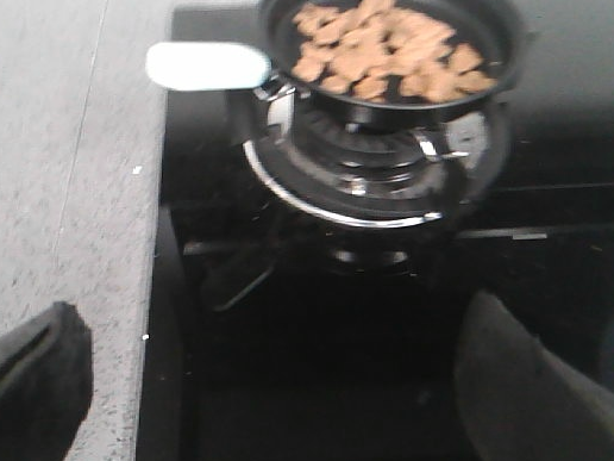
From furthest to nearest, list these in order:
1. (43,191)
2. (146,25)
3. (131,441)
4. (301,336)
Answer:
(146,25) → (43,191) → (301,336) → (131,441)

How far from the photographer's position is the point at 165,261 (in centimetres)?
35.3

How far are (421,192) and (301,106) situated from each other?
0.096 metres

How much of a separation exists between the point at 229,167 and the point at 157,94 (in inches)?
3.95

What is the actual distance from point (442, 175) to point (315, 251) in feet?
0.308

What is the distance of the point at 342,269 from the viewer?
13.84 inches

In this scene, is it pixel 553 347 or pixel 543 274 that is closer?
pixel 553 347

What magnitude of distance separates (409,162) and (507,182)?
2.93 inches

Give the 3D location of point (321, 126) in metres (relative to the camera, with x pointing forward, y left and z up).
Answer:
(0.375, -0.010, 0.067)

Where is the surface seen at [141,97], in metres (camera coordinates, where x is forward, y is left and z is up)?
(0.447, 0.128, 0.103)

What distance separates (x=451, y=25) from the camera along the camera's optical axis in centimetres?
39.3

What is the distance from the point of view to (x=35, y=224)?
370 mm

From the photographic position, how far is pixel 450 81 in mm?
345

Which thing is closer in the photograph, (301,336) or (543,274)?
(301,336)

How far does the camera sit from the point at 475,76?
0.359 metres

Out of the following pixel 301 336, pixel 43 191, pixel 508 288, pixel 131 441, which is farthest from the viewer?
pixel 43 191

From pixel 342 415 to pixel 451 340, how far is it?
0.076m

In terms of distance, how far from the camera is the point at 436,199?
1.191 feet

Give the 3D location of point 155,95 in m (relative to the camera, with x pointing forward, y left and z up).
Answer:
(0.448, 0.118, 0.104)

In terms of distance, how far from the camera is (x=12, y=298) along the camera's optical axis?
33.8 centimetres

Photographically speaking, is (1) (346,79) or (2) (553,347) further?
(1) (346,79)

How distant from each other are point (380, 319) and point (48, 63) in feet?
1.117

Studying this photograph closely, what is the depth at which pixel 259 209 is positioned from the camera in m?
0.379
